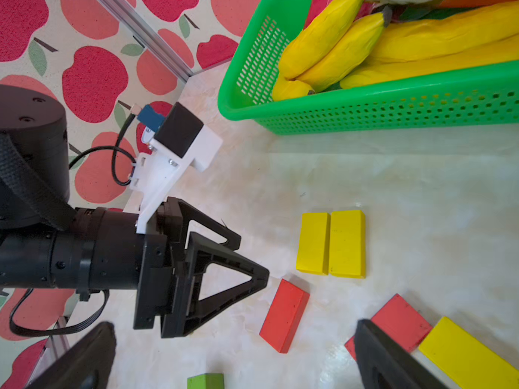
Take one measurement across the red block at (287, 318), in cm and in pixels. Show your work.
Physical size ≈ 3.1 cm
Endpoints: (269, 310), (298, 323)
Size in pixels = √((298 - 269)² + (323 - 310)²) = 32 px
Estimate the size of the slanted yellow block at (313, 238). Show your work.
Physical size ≈ 6.1 cm
Endpoints: (311, 273), (316, 213)
Size in pixels = √((316 - 311)² + (273 - 213)²) = 60 px
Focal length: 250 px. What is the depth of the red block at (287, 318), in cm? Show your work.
Depth = focal length · physical size / size in pixels = 250 · 3.1 / 32 = 24.2 cm
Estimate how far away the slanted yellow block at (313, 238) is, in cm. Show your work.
Depth = focal length · physical size / size in pixels = 250 · 6.1 / 60 = 25.4 cm
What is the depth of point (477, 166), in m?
0.218
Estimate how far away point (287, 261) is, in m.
0.297
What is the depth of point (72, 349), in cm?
7.9
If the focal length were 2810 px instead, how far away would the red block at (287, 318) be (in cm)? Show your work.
Depth = focal length · physical size / size in pixels = 2810 · 3.1 / 32 = 272.2 cm
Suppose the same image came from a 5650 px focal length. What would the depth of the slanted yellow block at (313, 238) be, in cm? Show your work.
Depth = focal length · physical size / size in pixels = 5650 · 6.1 / 60 = 574.4 cm
